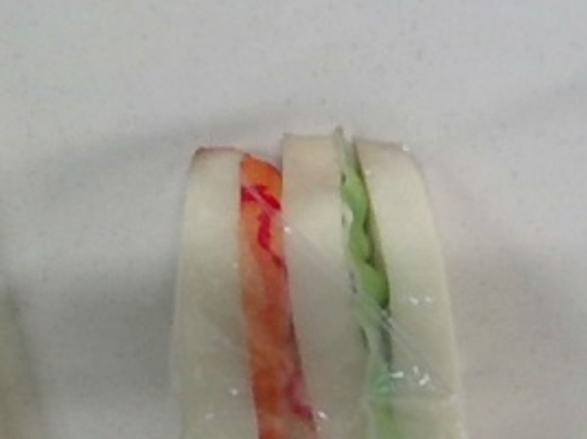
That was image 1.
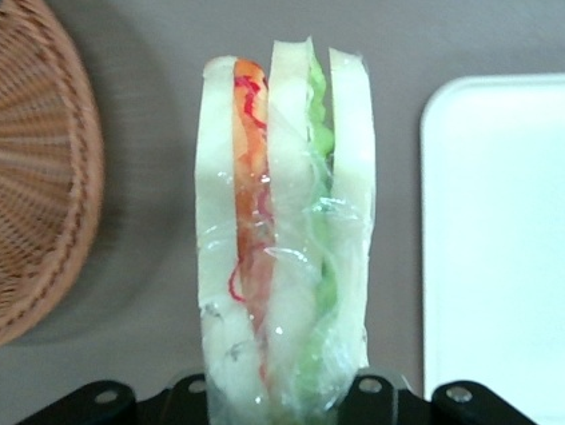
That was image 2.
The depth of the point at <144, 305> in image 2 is forty-two centimetres.
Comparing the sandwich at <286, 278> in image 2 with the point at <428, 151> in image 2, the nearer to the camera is the sandwich at <286, 278> in image 2.
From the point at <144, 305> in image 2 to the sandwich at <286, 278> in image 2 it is thirty-two centimetres.
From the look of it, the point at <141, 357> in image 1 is twenty centimetres from the camera.
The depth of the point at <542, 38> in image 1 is eighteen centimetres.
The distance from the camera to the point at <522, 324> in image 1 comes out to eighteen centimetres.
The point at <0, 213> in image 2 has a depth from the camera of forty centimetres.
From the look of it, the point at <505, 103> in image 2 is thirty-three centimetres from the camera.
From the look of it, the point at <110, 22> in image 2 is thirty-seven centimetres from the camera.
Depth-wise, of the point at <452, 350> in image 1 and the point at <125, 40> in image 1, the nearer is the point at <452, 350> in image 1.
